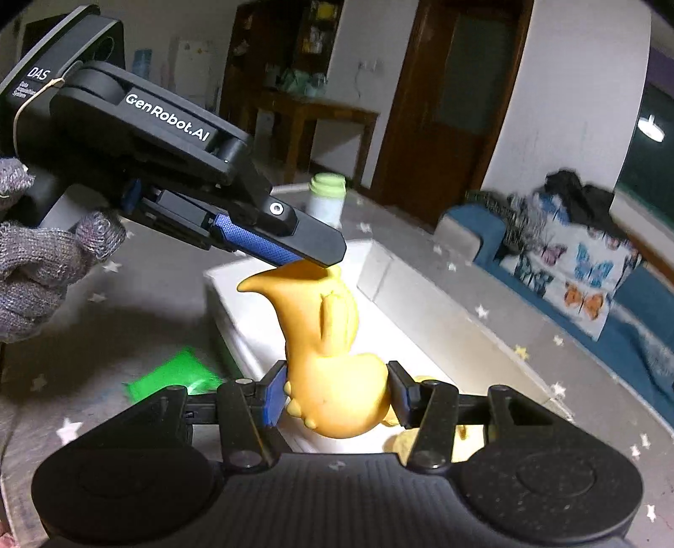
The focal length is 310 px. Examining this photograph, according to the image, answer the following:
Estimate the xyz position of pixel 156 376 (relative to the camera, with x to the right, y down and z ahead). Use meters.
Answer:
(-0.139, 0.066, 0.207)

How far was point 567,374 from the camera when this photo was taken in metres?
0.34

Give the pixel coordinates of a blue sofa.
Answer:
(640, 337)

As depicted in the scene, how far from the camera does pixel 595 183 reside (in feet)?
4.02

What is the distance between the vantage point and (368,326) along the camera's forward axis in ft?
1.10

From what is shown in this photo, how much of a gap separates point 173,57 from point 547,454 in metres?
4.45

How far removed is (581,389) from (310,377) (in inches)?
16.26

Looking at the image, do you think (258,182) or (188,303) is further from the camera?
(188,303)

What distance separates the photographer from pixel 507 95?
1.43 meters

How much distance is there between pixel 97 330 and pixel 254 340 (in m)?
0.17

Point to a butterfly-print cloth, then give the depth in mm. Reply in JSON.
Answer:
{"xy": [581, 270], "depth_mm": 1122}

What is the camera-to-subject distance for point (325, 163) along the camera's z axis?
2.76 metres

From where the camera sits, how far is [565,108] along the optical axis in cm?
119.7

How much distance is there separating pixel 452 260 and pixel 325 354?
0.46m

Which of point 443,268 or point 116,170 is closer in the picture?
point 116,170

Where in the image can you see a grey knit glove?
(38, 261)

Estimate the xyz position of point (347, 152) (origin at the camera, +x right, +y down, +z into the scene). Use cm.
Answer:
(9.4, -119.5, 252.6)

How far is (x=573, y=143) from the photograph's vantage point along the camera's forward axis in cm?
124.5

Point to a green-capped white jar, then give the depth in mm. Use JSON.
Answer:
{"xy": [327, 198], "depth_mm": 497}

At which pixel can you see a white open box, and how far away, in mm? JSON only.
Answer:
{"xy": [379, 270], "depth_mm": 343}

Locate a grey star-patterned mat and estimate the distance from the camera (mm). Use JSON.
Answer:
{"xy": [507, 320], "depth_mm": 412}

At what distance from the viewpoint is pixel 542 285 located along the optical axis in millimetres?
1208

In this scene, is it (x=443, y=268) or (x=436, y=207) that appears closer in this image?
(x=443, y=268)
